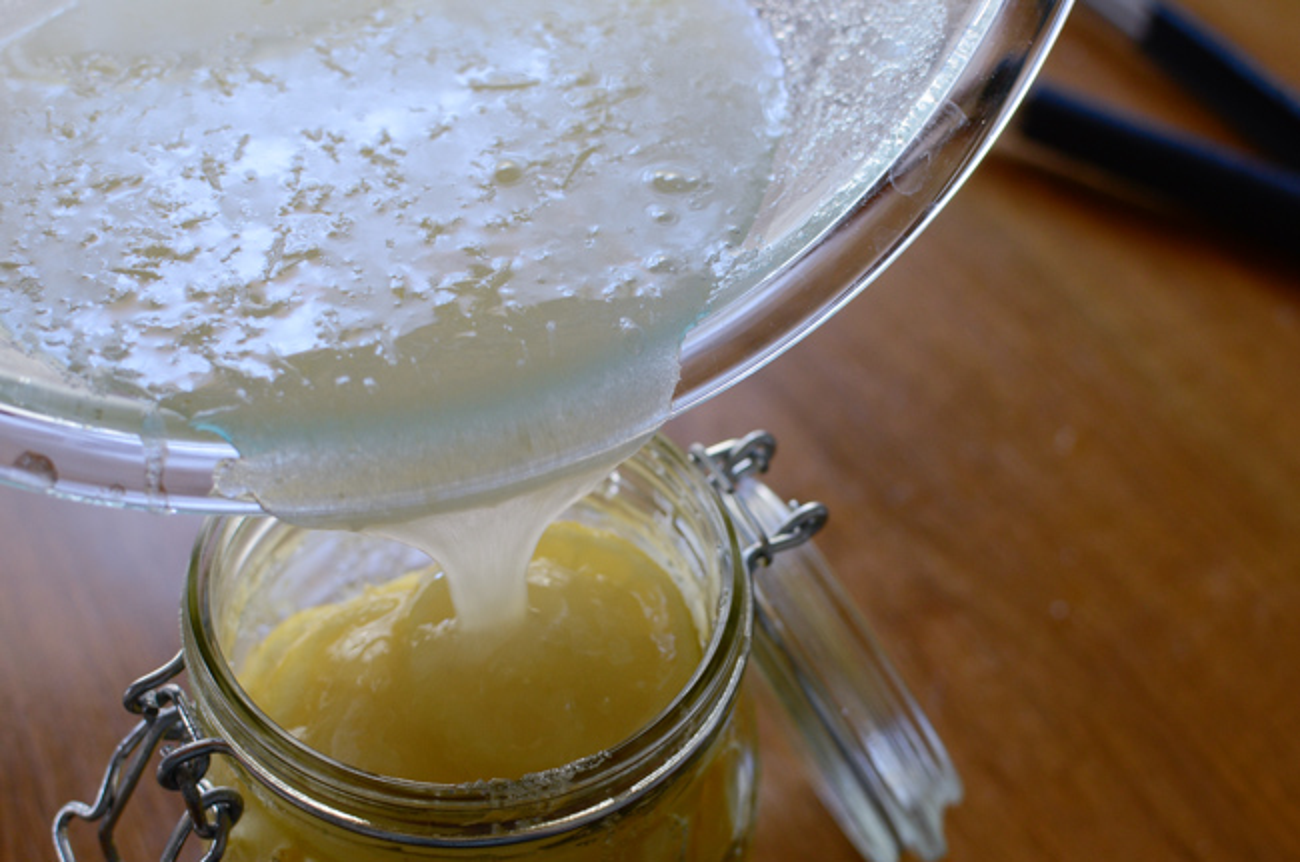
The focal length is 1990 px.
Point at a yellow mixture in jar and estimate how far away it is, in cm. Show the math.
Location: (485, 677)
Endpoints: (261, 705), (697, 633)
Apparent span = sqrt((697 - 261)^2 + (705 - 633)^2) = 442 px
Real span ≈ 7.9 cm
Distance from the camera = focal length * real span / apparent span = 1990 * 7.9 / 442 = 35.6 cm
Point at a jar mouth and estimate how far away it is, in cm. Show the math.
Location: (487, 797)
Endpoints: (211, 733), (747, 657)
Apparent span = sqrt((747 - 211)^2 + (733 - 657)^2) = 541 px
Real span ≈ 9.0 cm
Distance from the camera = focal length * real span / apparent span = 1990 * 9.0 / 541 = 33.1 cm
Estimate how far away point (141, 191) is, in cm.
30.7
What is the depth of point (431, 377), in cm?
28.8
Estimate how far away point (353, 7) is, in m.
0.347
